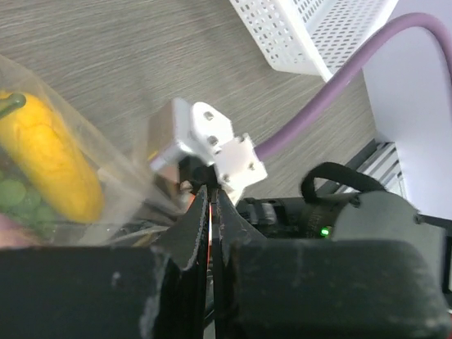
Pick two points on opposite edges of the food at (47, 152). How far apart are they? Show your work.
Physical span ≈ 11.6 cm
Edges: (14, 112), (99, 216)
Apparent span = sqrt((99 - 14)^2 + (216 - 112)^2) = 134 px
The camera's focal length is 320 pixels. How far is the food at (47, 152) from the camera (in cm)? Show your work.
Depth = focal length * physical span / apparent span = 320 * 11.6 / 134 = 27.7 cm
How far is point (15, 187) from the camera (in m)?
0.273
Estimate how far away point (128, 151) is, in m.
0.332
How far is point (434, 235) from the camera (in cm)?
16.5
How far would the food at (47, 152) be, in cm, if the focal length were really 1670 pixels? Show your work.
Depth = focal length * physical span / apparent span = 1670 * 11.6 / 134 = 144.6 cm
